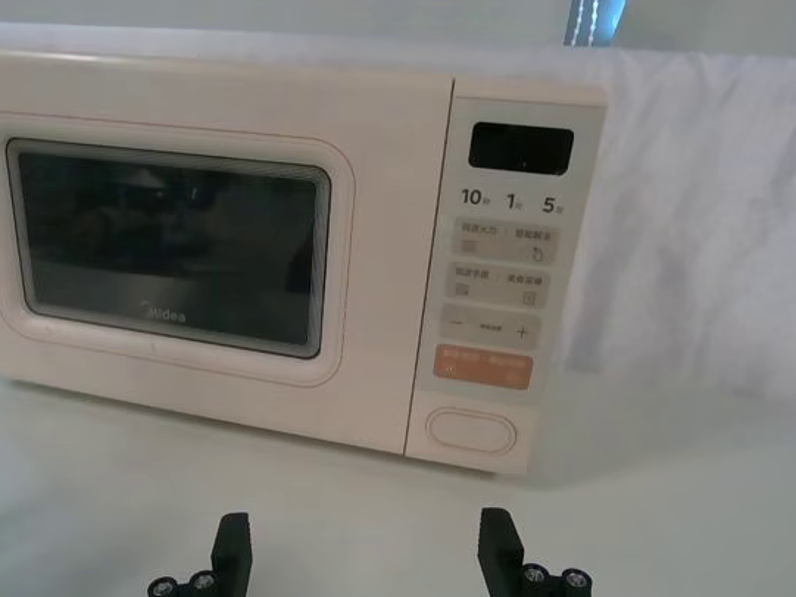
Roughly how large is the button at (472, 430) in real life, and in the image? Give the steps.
Actual size ≈ 5.5 cm
Endpoints: (429, 425), (515, 436)
Apparent size = √((515 − 429)² + (436 − 425)²) = 87 px
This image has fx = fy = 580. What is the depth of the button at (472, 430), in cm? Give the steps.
Distance from the camera = focal length × actual size ÷ apparent size = 580 × 5.5 ÷ 87 = 36.7 cm
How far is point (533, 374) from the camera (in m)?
0.35
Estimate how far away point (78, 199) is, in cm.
38.2
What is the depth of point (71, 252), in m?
0.40
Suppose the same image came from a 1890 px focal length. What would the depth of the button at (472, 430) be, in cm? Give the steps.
Distance from the camera = focal length × actual size ÷ apparent size = 1890 × 5.5 ÷ 87 = 119.5 cm
